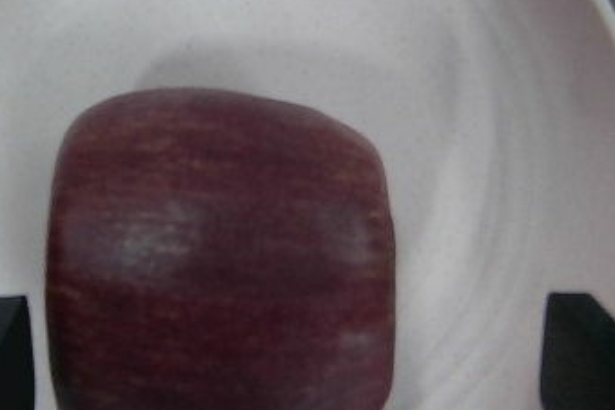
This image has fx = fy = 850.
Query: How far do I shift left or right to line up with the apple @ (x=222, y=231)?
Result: Probably 1.1 cm left.
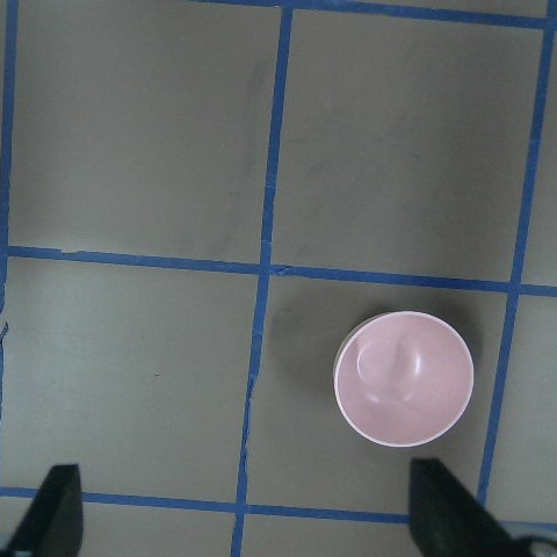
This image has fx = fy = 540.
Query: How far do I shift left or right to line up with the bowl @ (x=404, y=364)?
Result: Probably 17.7 cm right.
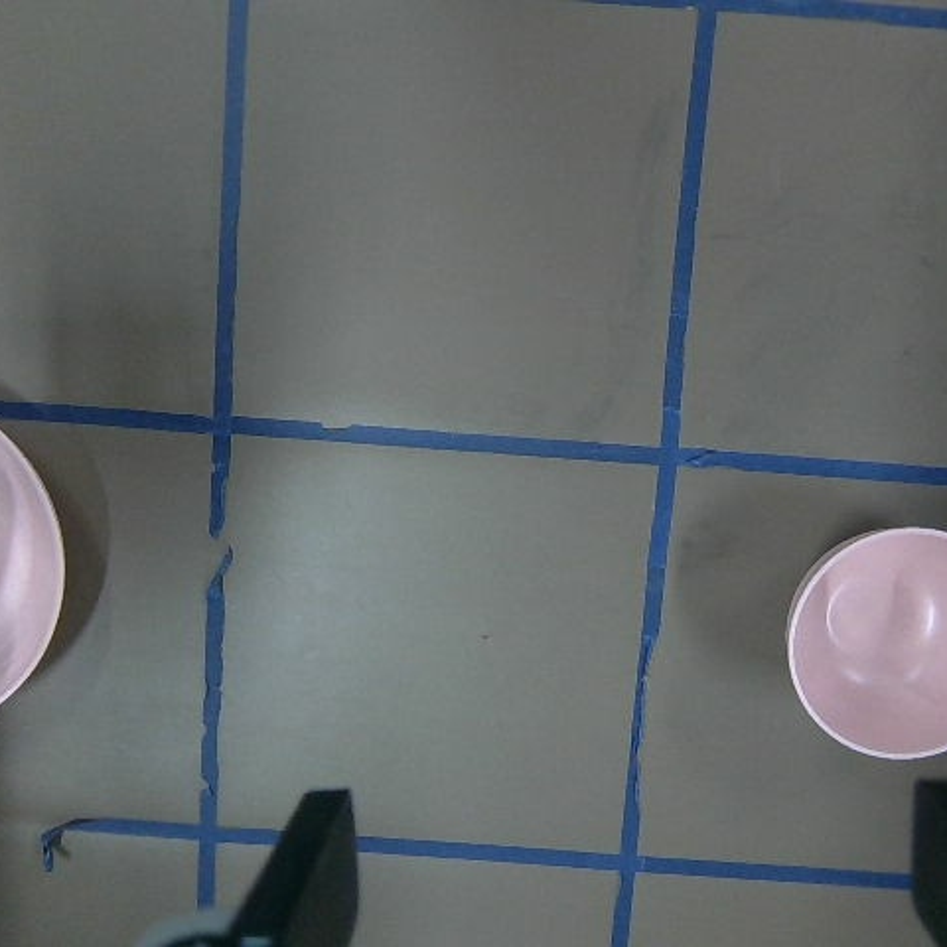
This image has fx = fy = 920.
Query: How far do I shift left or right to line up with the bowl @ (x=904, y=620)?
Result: Probably 17.6 cm right.
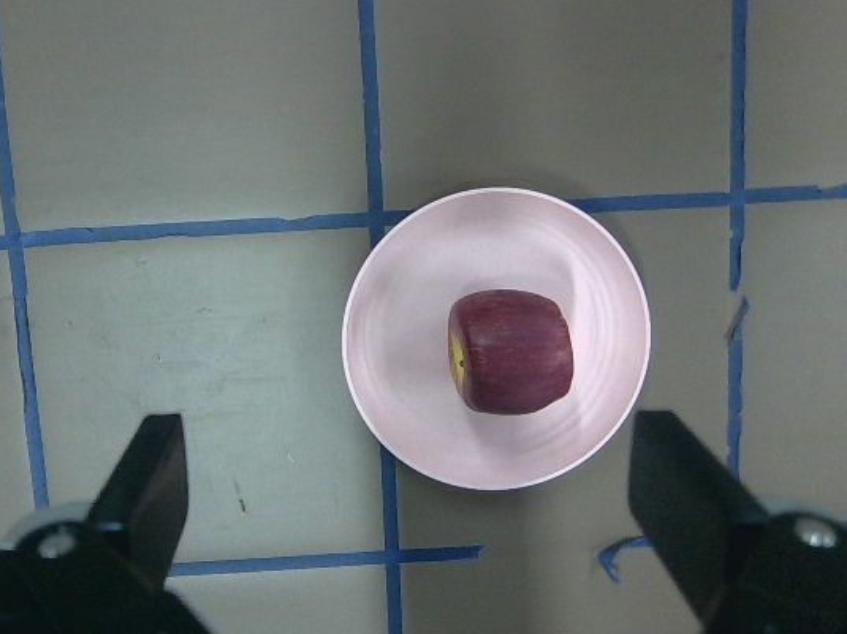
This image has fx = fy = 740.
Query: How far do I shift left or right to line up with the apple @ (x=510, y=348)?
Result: Probably 7.1 cm right.
